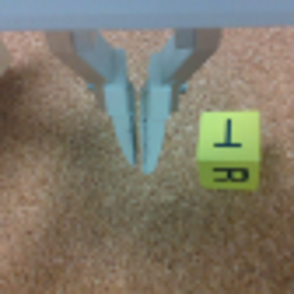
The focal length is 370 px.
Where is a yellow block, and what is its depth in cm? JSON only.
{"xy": [229, 152], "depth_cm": 20.2}
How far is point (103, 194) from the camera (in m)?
0.243
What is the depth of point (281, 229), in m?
0.209
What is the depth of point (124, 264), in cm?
21.6
